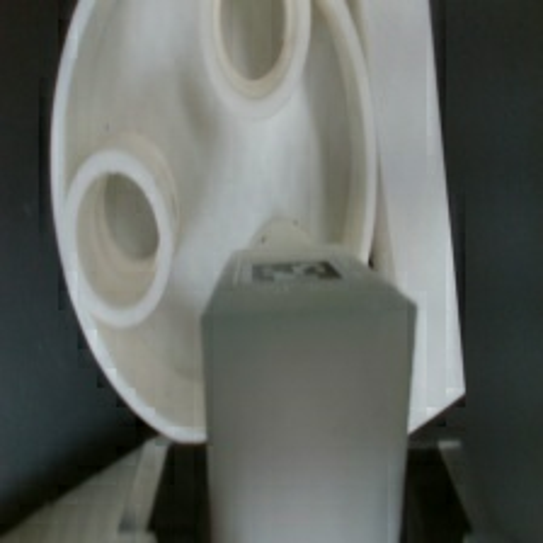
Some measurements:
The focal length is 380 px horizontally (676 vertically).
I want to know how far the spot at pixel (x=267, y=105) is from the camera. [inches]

4.6 in

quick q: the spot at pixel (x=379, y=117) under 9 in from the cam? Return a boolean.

True

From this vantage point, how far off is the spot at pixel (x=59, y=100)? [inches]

4.5 in

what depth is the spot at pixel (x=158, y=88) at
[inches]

5.3 in

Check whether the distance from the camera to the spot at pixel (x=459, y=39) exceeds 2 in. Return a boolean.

True

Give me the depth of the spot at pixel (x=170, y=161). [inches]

5.5 in

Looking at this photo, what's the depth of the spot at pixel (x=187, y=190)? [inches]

5.6 in

